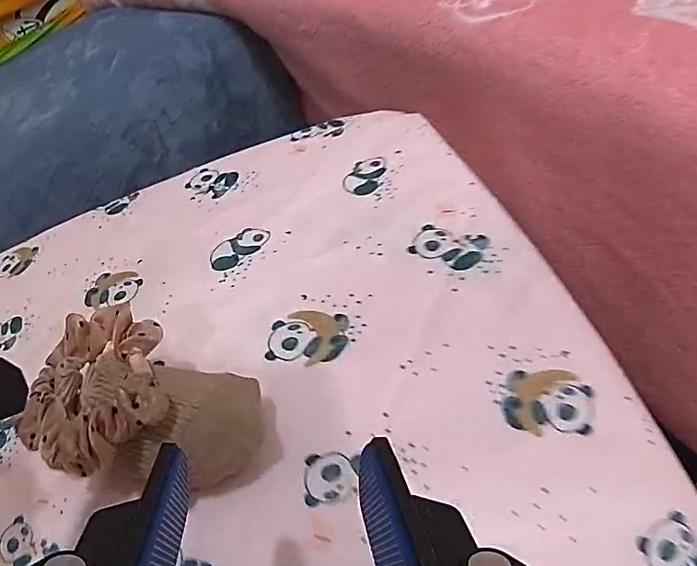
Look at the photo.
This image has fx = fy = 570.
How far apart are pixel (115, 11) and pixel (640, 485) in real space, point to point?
82.8 cm
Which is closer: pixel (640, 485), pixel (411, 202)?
pixel (640, 485)
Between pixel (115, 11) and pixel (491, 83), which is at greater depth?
pixel (115, 11)
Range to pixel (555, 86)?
29.3 cm
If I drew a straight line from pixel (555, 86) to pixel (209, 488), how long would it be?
26.8 cm
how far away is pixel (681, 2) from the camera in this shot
29.8 cm
